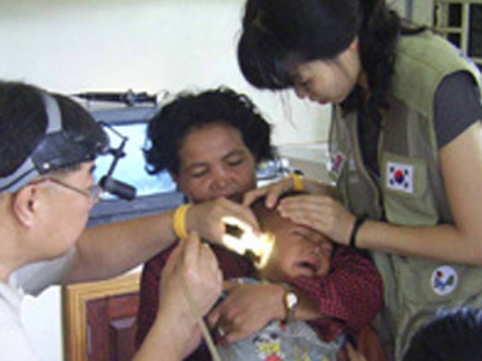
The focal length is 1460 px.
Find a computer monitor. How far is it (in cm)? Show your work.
Location: (131, 165)
Opposite edges: (118, 103), (140, 215)
Size in pixels = sqrt((140 - 118)^2 + (215 - 103)^2) = 114 px
Physical size ≈ 26.9 cm
Distance = focal length * physical size / size in pixels = 1460 * 26.9 / 114 = 344.5 cm
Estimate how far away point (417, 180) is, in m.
2.308
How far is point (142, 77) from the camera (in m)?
3.884
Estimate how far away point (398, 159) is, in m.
2.325
